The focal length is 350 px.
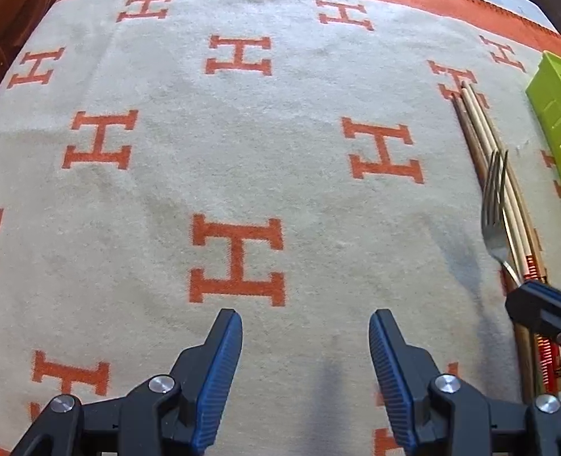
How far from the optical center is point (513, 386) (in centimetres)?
15.3

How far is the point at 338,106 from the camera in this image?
21.5 cm

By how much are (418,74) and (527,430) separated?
0.828ft

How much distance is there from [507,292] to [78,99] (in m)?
0.306

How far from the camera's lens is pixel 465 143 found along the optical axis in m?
0.216

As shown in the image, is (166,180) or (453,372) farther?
(166,180)

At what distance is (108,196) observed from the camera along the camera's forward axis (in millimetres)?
178

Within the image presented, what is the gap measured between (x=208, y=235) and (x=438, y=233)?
0.417 feet

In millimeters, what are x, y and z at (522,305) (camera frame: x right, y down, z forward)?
(116, 39, 137)

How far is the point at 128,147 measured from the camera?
19.1 centimetres

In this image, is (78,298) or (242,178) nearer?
(78,298)

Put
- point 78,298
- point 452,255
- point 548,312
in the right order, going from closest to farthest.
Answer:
point 548,312
point 78,298
point 452,255

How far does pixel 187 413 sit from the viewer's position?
0.241ft

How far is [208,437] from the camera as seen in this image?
0.249 feet

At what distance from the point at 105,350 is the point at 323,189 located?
14.2 centimetres

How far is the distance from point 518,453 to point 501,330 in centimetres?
13.0

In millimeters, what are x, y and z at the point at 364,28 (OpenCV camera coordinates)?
(69, -169, 255)

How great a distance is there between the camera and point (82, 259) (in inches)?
6.43

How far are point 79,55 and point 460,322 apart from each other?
1.062 feet

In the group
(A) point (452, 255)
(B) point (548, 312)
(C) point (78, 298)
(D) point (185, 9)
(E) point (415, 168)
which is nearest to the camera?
(B) point (548, 312)

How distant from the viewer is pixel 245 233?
0.177 m

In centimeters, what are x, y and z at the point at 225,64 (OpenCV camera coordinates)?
(-4.0, -11.3, 22.2)

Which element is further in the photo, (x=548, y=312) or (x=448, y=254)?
(x=448, y=254)
